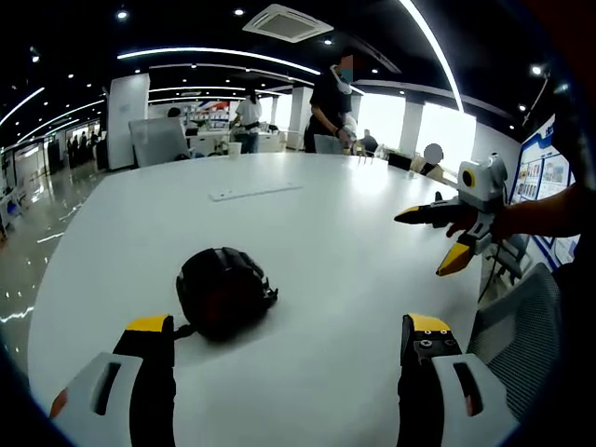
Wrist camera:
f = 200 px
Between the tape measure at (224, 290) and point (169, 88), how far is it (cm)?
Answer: The actual distance between point (169, 88) and the tape measure at (224, 290) is close to 662.0cm.
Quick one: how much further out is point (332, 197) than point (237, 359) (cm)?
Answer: The additional distance from the camera to point (332, 197), beyond point (237, 359), is 43.2cm.
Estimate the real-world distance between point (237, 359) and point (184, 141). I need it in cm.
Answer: The distance of point (237, 359) from point (184, 141) is about 130.0cm.
